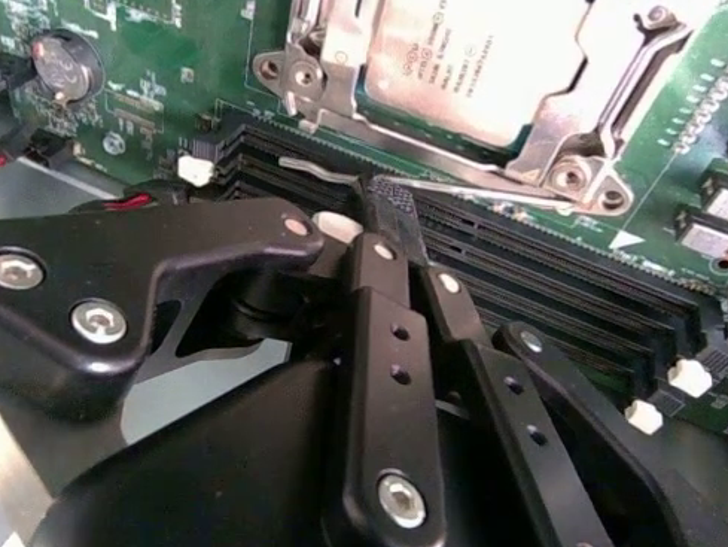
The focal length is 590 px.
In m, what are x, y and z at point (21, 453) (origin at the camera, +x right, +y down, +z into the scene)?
(-0.038, 0.020, 0.064)

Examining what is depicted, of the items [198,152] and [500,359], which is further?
[198,152]

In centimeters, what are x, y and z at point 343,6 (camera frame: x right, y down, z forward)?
(-0.5, -6.1, 13.1)

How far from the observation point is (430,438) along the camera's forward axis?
76 mm

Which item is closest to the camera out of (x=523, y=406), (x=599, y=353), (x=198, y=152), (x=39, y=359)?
(x=39, y=359)

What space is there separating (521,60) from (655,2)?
26mm

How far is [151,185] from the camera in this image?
0.175 metres

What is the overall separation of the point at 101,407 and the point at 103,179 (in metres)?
0.156

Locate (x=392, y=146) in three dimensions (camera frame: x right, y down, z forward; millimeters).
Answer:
(7, -34, 157)

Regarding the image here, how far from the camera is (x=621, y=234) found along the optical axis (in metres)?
0.155

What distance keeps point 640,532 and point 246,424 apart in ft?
0.206

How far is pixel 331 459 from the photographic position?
72 mm

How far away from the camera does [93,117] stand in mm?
189

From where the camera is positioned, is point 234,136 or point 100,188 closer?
point 234,136

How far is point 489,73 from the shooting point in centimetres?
13.0

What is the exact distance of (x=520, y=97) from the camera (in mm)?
132

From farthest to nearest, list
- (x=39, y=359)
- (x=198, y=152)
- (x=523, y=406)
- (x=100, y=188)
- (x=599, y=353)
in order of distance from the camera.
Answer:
(x=100, y=188)
(x=599, y=353)
(x=198, y=152)
(x=523, y=406)
(x=39, y=359)

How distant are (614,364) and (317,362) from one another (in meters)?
0.119

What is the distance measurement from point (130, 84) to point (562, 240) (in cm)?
13.5

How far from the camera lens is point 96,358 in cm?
6.7

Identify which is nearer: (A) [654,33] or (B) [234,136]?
(A) [654,33]

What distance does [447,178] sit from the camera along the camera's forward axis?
0.526ft

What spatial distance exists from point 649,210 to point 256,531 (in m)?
0.125
